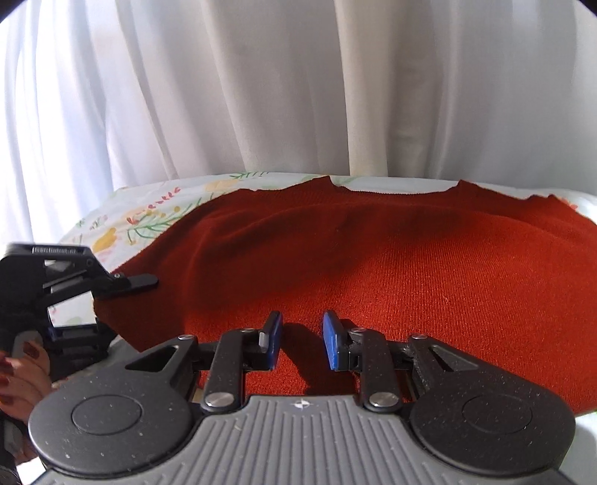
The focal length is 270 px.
- Locate the red knit garment and estimate the distance from the camera (cm).
= (x=392, y=269), 19 cm
